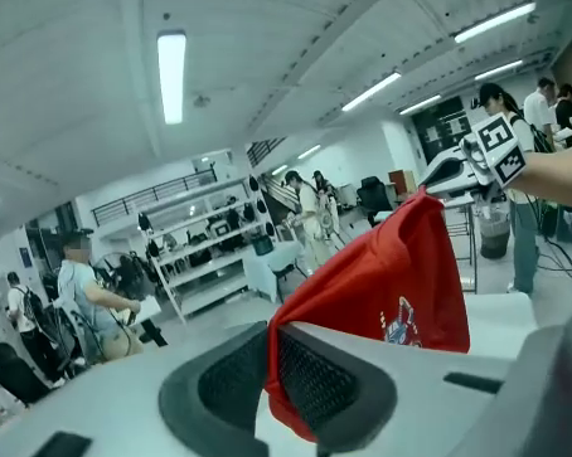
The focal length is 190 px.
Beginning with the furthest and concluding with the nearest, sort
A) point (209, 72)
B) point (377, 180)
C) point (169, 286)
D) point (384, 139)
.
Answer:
point (384, 139)
point (377, 180)
point (169, 286)
point (209, 72)

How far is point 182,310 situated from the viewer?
8.590ft

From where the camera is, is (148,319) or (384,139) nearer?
(148,319)

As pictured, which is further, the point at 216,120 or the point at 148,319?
the point at 216,120

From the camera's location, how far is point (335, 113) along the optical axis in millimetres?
4131

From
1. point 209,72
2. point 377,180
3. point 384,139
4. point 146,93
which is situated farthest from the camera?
point 384,139

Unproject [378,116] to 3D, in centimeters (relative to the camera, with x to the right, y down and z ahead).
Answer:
(249.3, -295.4, 442.2)

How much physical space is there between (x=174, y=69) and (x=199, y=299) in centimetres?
308.0

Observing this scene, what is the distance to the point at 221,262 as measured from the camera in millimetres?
2995

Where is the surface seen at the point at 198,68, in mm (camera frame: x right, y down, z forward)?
(-889, -1712, 1536)

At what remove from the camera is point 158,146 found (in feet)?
7.98

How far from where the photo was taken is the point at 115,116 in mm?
1500

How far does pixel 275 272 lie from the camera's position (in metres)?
2.24

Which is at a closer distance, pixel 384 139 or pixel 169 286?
pixel 169 286

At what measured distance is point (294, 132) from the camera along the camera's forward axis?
419.8 centimetres

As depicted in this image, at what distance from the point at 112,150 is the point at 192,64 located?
1789mm

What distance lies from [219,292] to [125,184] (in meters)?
7.43

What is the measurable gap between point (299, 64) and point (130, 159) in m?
3.02

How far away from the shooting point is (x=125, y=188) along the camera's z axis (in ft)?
21.29

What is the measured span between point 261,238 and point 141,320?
1654 mm

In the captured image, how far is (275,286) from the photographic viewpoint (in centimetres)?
218.8

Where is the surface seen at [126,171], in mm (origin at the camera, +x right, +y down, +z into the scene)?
(-2894, -1061, 2730)

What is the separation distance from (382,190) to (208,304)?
11.117ft
